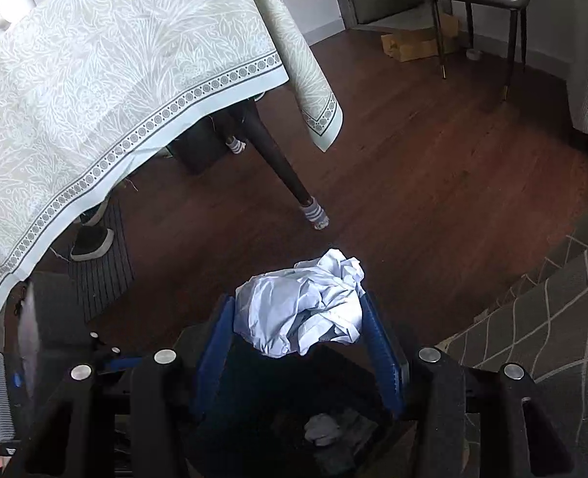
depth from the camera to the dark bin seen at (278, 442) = 476 millimetres.
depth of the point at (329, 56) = 1483 millimetres.
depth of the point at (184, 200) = 1036 millimetres.
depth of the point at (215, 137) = 1048 millimetres.
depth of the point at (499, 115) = 815 millimetres.
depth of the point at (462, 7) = 986 millimetres.
